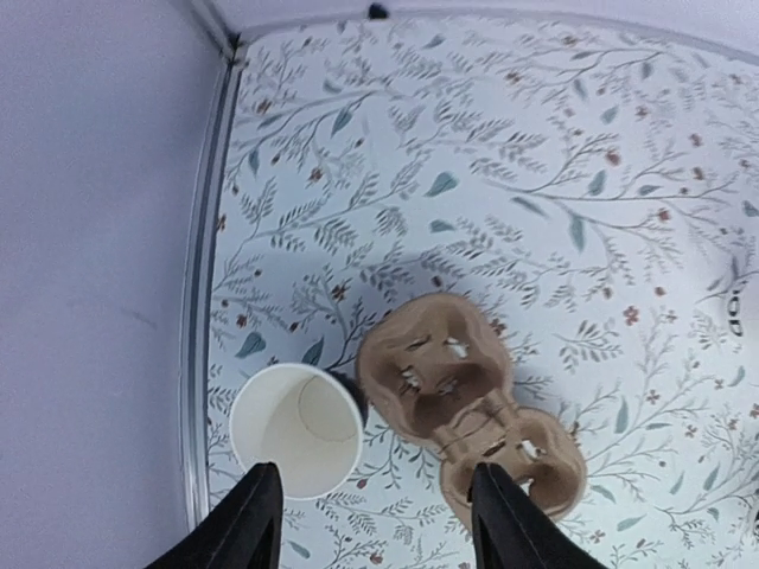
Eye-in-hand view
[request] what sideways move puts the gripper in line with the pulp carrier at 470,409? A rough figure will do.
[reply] 7 cm right.
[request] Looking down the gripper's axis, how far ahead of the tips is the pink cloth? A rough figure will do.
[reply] I can't answer that: there isn't a pink cloth in the photo.
